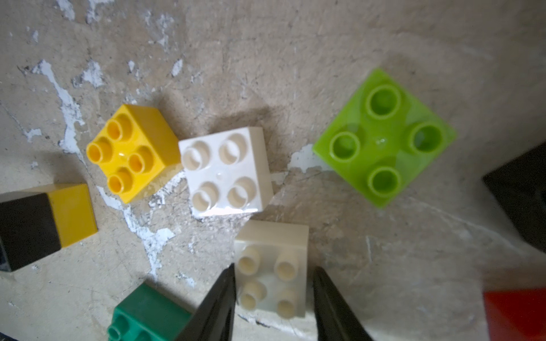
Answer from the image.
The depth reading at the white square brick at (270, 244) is 8.0 cm.
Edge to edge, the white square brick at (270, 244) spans 3.0 cm.
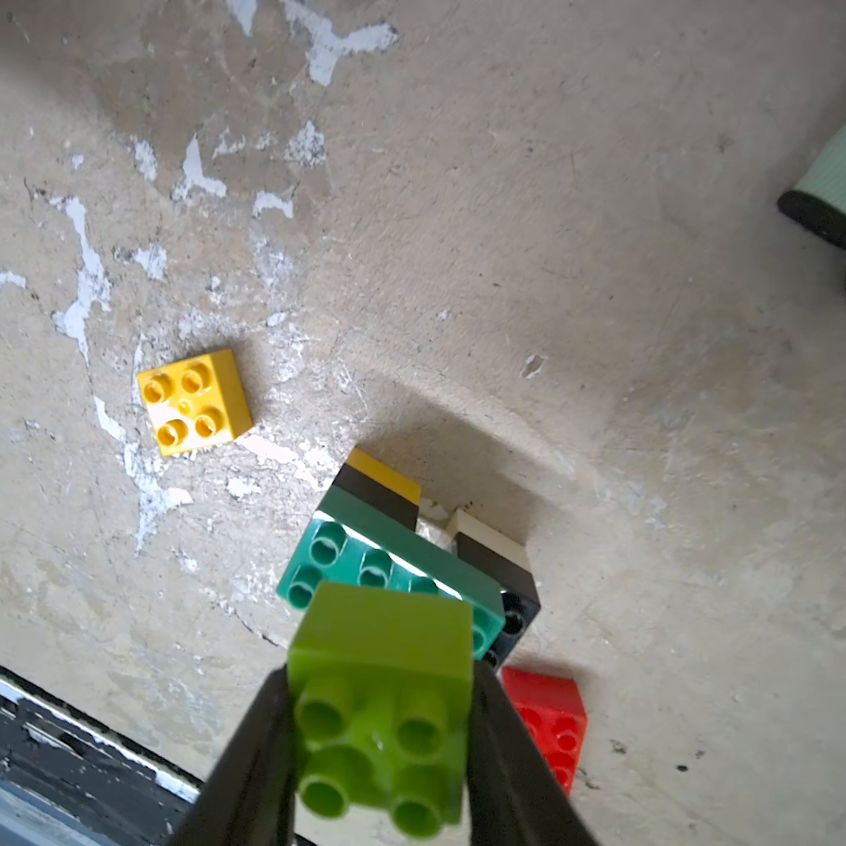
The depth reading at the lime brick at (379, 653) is 8.1 cm.
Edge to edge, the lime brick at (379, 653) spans 2.9 cm.
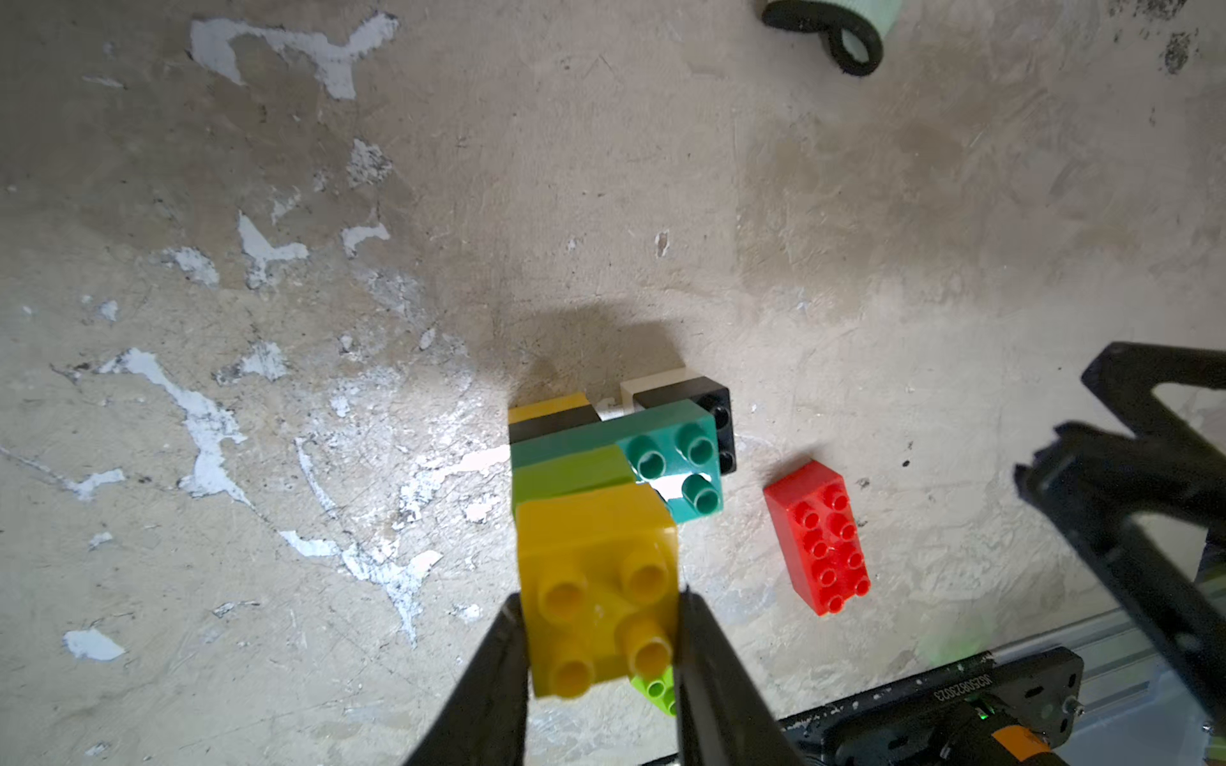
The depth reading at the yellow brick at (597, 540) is 8.3 cm.
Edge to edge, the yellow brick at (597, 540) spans 3.0 cm.
